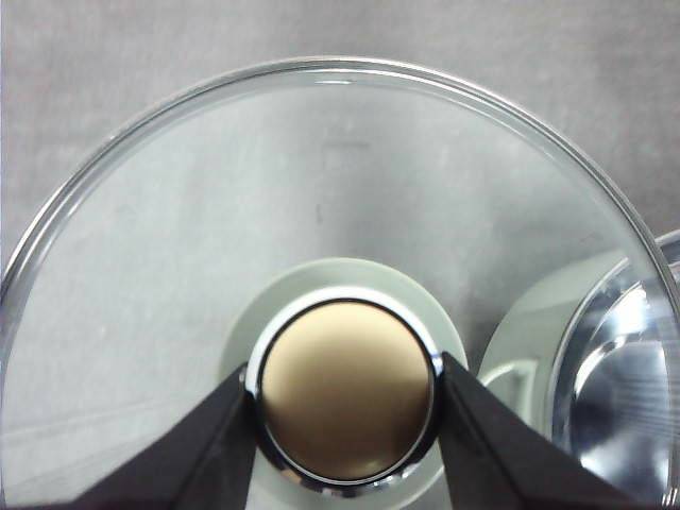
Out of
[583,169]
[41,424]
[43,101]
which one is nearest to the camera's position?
[583,169]

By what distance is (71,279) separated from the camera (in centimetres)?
38.9

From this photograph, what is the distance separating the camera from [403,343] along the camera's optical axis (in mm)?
103

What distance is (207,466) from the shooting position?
77mm

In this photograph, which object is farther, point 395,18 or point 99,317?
point 395,18

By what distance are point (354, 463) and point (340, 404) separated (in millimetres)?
12

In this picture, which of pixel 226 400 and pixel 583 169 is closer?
pixel 226 400

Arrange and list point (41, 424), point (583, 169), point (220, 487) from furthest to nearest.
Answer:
1. point (41, 424)
2. point (583, 169)
3. point (220, 487)

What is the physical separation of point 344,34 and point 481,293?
0.27 meters

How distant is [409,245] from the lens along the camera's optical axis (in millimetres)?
403

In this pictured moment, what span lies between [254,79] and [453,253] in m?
0.27

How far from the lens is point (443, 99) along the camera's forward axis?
0.18m

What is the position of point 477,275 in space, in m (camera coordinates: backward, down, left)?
(-0.396, 0.018, -0.102)

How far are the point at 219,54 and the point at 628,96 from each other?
373mm

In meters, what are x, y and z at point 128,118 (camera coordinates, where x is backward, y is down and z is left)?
(-0.426, -0.119, 0.198)

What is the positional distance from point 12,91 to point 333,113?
0.29 metres

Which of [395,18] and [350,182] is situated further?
[395,18]

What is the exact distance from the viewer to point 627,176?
419 millimetres

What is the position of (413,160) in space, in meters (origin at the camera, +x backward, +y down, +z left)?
(-0.417, -0.081, -0.052)

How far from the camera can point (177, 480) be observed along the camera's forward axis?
7.0 centimetres

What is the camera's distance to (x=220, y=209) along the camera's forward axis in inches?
15.99

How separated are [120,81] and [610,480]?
1.580 ft

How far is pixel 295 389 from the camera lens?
10.1 centimetres
